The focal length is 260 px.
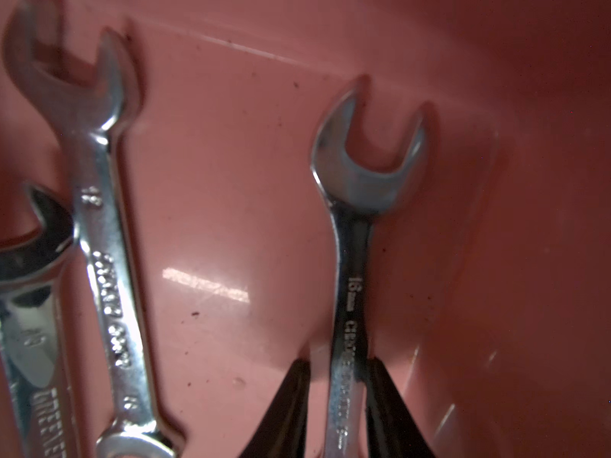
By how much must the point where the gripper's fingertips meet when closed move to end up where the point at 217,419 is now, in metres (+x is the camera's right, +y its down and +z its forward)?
(-0.045, 0.022, 0.014)

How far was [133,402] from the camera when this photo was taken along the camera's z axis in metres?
0.099

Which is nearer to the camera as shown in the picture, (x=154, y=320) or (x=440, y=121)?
(x=440, y=121)

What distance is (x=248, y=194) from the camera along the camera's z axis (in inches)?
3.12

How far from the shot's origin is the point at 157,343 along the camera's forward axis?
97mm

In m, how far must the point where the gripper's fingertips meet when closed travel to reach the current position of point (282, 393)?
0.023

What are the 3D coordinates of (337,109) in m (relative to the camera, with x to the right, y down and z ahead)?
(0.009, -0.030, 0.069)

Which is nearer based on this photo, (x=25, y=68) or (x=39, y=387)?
(x=25, y=68)

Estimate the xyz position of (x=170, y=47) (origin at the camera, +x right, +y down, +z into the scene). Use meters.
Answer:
(-0.034, -0.043, 0.068)

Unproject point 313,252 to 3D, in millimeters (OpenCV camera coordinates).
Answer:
(3, 7, 85)

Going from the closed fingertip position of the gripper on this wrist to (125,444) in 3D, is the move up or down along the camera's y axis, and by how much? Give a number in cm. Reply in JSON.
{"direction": "down", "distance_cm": 2.7}

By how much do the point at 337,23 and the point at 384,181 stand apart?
4.0cm

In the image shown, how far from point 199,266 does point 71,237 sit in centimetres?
3.5

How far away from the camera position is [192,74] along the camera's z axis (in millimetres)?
70

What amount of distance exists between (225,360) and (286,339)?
0.024 meters

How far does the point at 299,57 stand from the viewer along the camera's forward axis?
6.7 centimetres

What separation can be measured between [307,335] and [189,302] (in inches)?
1.67

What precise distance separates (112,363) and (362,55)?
0.397 ft

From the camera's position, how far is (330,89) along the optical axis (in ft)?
0.227

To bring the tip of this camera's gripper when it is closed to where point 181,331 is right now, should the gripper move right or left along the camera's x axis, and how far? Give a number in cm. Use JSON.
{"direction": "left", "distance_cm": 5.3}

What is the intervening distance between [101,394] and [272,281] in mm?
80

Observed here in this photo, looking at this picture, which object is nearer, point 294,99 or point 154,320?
point 294,99

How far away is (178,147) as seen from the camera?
0.076 m

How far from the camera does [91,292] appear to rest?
0.090 metres

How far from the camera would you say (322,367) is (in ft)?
0.325
